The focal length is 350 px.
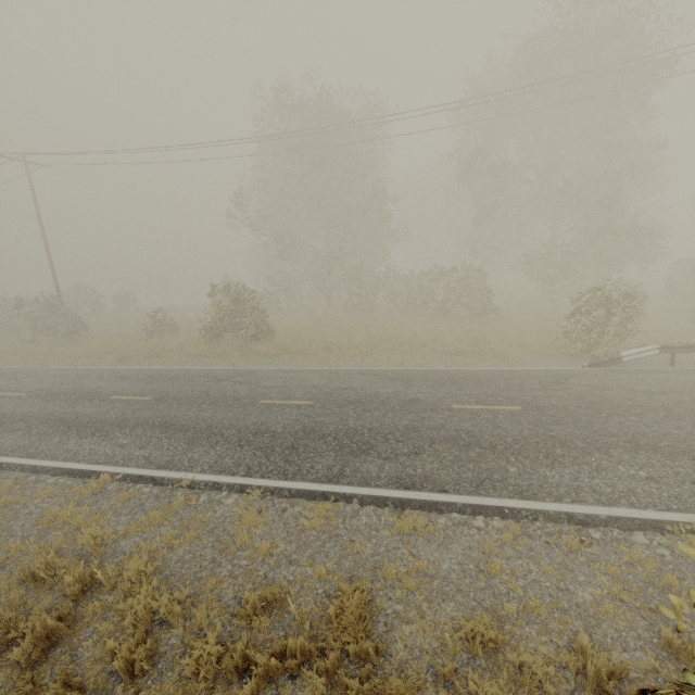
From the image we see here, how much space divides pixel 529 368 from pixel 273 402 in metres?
8.99

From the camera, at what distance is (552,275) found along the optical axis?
71.8ft

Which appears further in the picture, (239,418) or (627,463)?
(239,418)

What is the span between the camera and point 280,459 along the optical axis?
7.88 meters

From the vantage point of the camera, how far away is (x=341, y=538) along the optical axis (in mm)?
5836

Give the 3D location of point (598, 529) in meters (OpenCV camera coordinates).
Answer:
(4.03, 2.92, 5.57)

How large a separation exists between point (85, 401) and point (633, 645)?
15070mm

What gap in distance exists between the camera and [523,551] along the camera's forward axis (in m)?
5.32

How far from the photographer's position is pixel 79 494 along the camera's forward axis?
293 inches

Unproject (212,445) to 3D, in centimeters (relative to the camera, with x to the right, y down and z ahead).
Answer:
(-338, 245, 868)

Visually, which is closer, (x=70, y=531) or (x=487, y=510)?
(x=487, y=510)

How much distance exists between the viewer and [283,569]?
5.33 metres

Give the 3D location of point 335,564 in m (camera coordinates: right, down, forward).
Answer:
(-0.19, 3.34, 5.36)

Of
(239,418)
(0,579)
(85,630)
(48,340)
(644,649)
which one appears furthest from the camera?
(48,340)

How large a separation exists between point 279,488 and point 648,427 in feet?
27.3

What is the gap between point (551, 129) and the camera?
945 inches

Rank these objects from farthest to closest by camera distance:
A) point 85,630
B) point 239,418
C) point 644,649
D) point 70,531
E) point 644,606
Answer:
point 239,418 > point 70,531 > point 85,630 > point 644,606 > point 644,649

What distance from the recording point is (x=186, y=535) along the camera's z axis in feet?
19.7

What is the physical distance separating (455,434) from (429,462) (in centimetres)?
126

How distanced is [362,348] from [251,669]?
500 inches

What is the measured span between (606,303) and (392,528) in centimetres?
1214

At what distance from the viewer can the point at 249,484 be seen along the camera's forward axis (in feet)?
23.6

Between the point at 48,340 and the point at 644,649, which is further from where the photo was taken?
the point at 48,340
